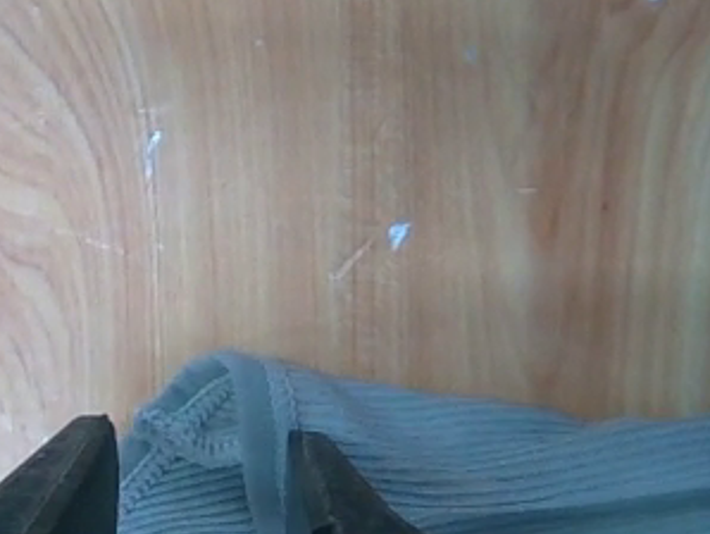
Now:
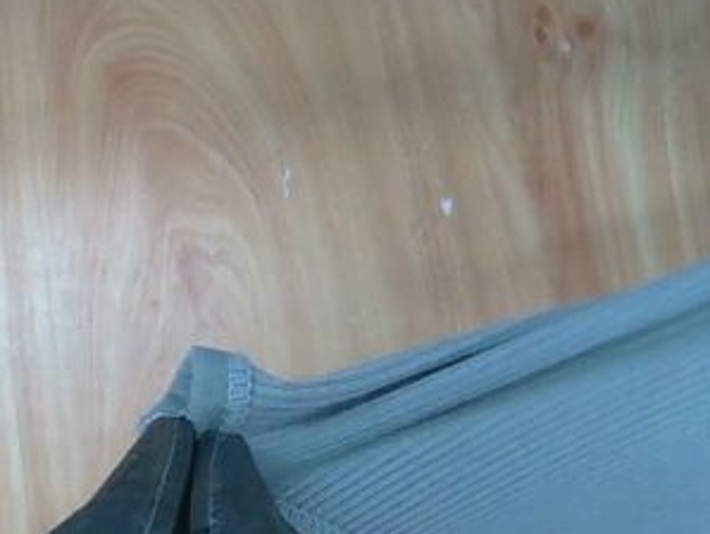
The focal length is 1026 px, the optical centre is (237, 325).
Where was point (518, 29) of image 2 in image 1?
out of view
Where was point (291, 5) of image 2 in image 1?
out of view
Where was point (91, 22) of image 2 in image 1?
out of view
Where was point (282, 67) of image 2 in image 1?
out of view
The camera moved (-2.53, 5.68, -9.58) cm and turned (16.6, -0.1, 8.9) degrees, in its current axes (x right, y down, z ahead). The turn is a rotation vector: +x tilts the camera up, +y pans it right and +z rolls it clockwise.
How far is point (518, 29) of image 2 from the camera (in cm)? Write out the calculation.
In image 1: out of view, so can't triangulate
Depth by eye ~ 25.8 cm
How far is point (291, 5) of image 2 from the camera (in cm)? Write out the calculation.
In image 1: out of view, so can't triangulate
Depth by eye ~ 26.2 cm
